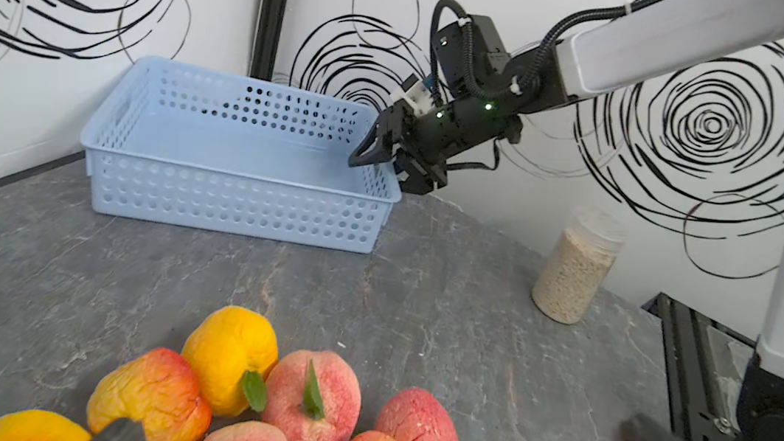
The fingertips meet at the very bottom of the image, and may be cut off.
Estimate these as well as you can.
<question>The gripper tips — how far from the fuzzy pink peach at pixel (315,436)? Answer in a sentence.</question>
<answer>The distance separating the fuzzy pink peach at pixel (315,436) from the fingertips is 29.2 centimeters.</answer>
